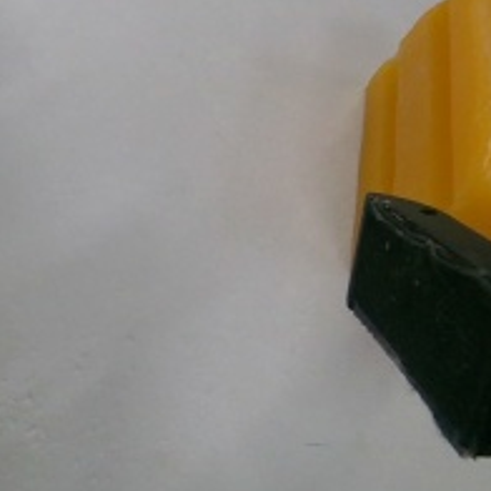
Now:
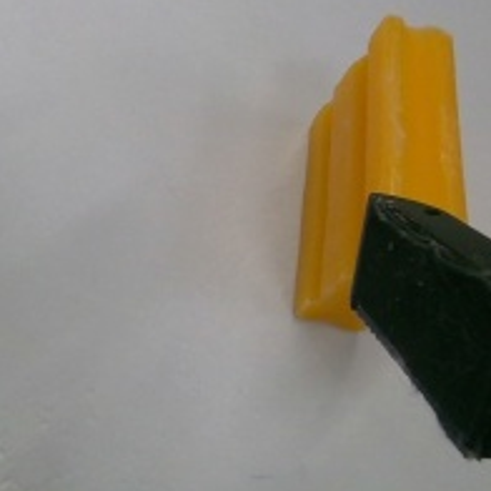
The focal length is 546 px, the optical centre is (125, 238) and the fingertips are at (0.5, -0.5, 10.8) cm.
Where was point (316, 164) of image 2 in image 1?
[377, 122]
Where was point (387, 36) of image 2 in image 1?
out of view
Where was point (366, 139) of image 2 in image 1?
[449, 82]
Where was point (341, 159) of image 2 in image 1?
[415, 107]
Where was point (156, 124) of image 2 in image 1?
[204, 71]
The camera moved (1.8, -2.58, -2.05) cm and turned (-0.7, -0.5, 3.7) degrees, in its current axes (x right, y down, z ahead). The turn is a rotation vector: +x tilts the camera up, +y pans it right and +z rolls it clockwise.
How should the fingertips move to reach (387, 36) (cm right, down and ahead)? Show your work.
Match in image 1: out of view, so can't triangulate
Depth ≈ 20.9 cm
Right of the camera = (x − centre x) × depth ÷ focal length = (387 − 125) × 20.9 ÷ 546 = 10.0 cm
Down from the camera = (y − centre y) × depth ÷ focal length = (36 − 238) × 20.9 ÷ 546 = -7.7 cm
Offset = (right, down, depth) − fingertips = (10.0, -7.7, 20.9) − (0.5, -0.5, 10.8) = (9.5, -7.2, 10.1) cm
Between the fingers? no
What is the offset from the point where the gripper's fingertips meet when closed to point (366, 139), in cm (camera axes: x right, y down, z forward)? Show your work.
Match in image 1: (449, 82)
Lens distortion: small
With the camera's turn undone = (449, 82) rotated by (0.7, 0.5, -3.7) degrees = (446, 53)
Shift in y = 53 − 139 = -86 px
Pixels from centre = 53 − 238 = -185 px
Depth = (focal length × move down − pixels from centre × move ahead) ÷ shift = (546 × (-2.58) − (-185) × (-2.05)) ÷ (-86) = (-1408.68 − 379.25) ÷ (-86) = -1787.93 ÷ (-86) = 20.8 cm
Right of the camera = (x − centre x) × depth ÷ focal length = (366 − 125) × 20.8 ÷ 546 = 9.2 cm
Down from the camera = (y − centre y) × depth ÷ focal length = (139 − 238) × 20.8 ÷ 546 = -3.8 cm
Offset = (right, down, depth) − fingertips = (9.2, -3.8, 20.8) − (0.5, -0.5, 10.8) = (8.7, -3.3, 10.0) cm
Between the fingers? no
